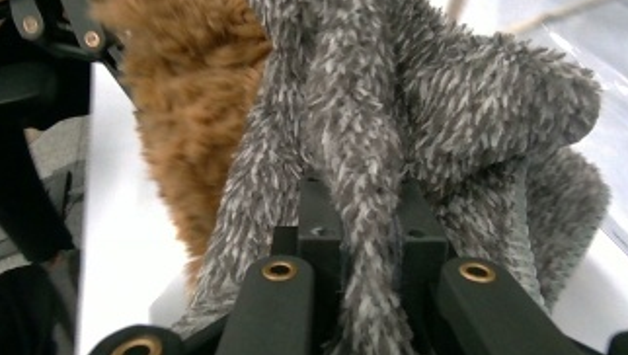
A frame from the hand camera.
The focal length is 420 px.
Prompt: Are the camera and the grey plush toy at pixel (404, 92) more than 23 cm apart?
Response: no

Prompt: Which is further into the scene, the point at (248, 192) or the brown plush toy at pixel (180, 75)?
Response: Measured from the camera, the farther of the point at (248, 192) and the brown plush toy at pixel (180, 75) is the brown plush toy at pixel (180, 75).

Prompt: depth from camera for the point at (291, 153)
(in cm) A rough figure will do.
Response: Seen from the camera, the point at (291, 153) lies at a depth of 11 cm.

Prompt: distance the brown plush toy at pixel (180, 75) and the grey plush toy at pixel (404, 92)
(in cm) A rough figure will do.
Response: The grey plush toy at pixel (404, 92) lies at a distance from the brown plush toy at pixel (180, 75) of about 8 cm.

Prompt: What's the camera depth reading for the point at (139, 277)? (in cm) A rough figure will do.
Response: Along the camera's viewing axis, the point at (139, 277) is 27 cm out.

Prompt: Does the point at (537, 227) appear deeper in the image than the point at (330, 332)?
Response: yes

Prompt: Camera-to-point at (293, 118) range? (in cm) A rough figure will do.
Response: In this image, the depth of the point at (293, 118) is roughly 11 cm.

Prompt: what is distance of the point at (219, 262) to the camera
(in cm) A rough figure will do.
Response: Looking through the camera, the point at (219, 262) is about 10 cm away.

